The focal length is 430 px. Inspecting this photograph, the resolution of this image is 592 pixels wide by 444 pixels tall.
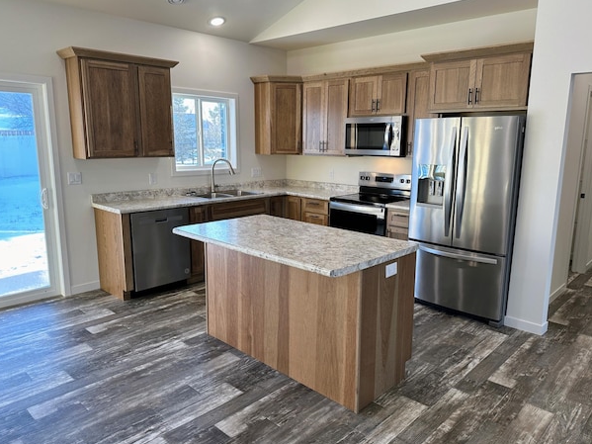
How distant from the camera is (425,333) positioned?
11.6ft

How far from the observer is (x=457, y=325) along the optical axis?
369 centimetres

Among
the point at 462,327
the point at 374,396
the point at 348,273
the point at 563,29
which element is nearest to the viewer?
the point at 348,273

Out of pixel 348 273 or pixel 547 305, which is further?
pixel 547 305

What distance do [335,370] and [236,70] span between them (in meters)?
4.07

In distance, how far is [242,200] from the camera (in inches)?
195

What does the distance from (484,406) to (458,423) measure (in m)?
0.27

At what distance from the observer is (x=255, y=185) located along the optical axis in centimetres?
582

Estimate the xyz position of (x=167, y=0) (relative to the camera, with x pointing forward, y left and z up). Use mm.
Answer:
(4143, 1230, 2122)

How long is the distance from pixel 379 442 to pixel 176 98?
4.11m

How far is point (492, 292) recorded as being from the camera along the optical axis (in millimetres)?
3602

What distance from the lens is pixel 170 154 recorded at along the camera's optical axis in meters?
4.57

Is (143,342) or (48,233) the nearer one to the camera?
(143,342)

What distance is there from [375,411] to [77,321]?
8.66 feet

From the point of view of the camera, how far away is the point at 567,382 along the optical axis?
282 centimetres

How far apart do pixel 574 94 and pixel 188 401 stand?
3.93 m

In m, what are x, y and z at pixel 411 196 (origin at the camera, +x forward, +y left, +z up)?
(3.97, -1.07, 0.24)

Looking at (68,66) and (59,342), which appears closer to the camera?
(59,342)

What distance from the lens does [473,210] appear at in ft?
11.7

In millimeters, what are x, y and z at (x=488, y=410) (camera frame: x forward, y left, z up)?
(2516, -1131, -1107)

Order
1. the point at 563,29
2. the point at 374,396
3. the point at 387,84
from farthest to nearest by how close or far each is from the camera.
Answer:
the point at 387,84, the point at 563,29, the point at 374,396

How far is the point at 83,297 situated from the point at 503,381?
3.78 meters

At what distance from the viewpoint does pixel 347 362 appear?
2.47m
